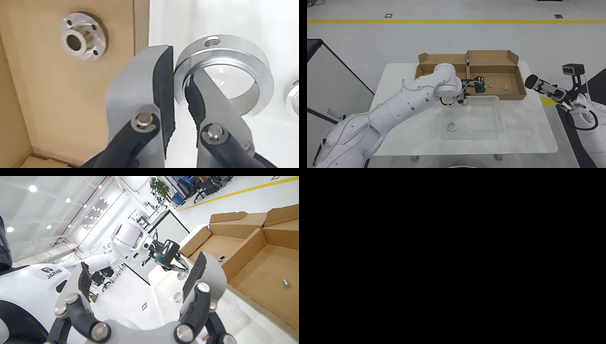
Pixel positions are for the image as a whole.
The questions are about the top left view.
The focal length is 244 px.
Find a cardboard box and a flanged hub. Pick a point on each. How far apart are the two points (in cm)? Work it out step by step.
Cardboard box: pixel (9, 64), depth: about 32.3 cm
Flanged hub: pixel (84, 37), depth: about 24.8 cm
Difference across the image: about 13.5 cm
Depth difference = 32.3 - 24.8 = 7.5 cm
Straight-line distance = sqrt(difference across the image^2 + depth difference^2) = sqrt(13.5^2 + 7.5^2) = 15.4 cm
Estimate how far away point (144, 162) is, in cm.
8.9
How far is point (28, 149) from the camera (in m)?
0.39
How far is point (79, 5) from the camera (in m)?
0.26
